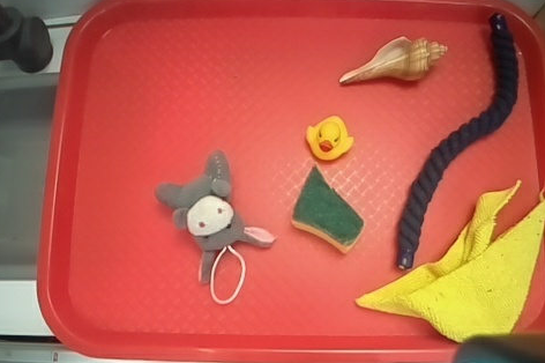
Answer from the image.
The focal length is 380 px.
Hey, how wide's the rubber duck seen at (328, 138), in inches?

1.3

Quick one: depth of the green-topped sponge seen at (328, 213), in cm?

27.2

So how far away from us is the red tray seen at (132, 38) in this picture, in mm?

319

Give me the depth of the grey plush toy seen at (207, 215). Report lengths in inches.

10.2

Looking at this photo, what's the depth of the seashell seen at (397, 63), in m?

0.300

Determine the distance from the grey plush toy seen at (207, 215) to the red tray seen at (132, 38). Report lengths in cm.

18.9

